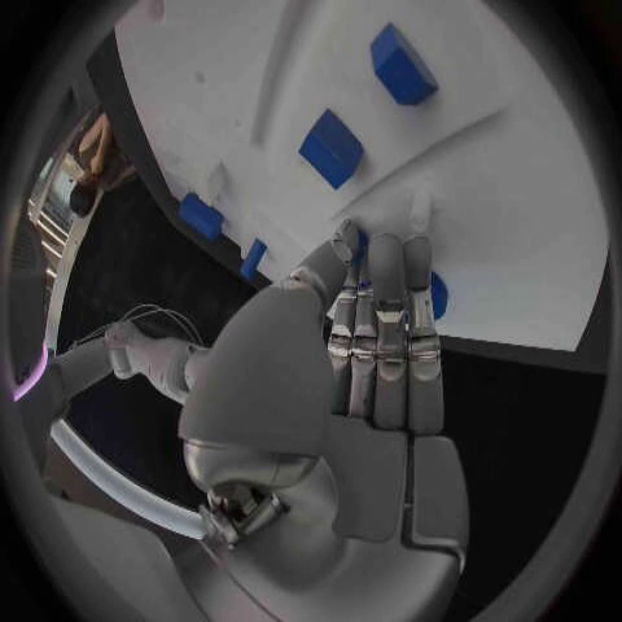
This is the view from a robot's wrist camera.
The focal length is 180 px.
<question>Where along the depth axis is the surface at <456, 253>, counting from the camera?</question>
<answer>0.08 m</answer>
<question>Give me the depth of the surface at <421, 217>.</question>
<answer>0.07 m</answer>
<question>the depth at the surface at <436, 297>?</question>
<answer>0.11 m</answer>
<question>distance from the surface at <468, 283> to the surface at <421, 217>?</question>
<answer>0.07 m</answer>
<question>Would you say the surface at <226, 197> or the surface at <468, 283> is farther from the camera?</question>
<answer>the surface at <226, 197></answer>
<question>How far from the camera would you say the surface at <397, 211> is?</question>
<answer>0.09 m</answer>
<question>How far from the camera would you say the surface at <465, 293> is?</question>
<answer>0.10 m</answer>
